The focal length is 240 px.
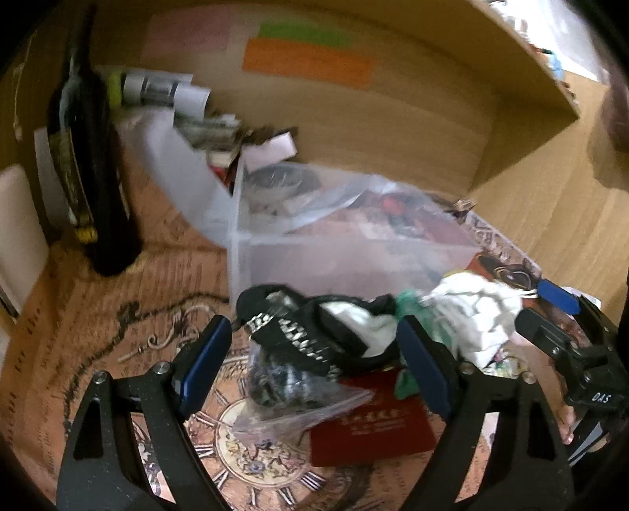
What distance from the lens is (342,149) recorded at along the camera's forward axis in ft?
1.302

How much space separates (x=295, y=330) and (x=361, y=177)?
9.89 inches

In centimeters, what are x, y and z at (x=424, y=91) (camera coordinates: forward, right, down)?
(33.6, 20.1, -29.9)

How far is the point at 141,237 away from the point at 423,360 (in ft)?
0.957

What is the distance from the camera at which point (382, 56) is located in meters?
0.290

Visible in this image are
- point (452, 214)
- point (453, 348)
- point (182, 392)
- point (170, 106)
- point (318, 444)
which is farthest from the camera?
point (452, 214)

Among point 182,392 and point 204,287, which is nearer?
point 182,392

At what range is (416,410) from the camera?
12.3cm

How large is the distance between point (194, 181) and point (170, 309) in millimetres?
149

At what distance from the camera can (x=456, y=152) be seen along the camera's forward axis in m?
0.422

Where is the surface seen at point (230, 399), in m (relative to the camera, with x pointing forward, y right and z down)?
(0.131, -0.056, 0.096)

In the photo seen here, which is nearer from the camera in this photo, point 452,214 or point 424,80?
point 424,80

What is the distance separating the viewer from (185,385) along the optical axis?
63mm

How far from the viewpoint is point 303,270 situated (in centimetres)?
18.1

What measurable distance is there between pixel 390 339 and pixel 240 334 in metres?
0.114

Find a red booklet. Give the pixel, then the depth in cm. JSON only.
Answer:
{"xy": [374, 429], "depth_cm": 11.4}

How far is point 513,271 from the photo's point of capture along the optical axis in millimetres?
353

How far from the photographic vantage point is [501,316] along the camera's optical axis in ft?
0.481
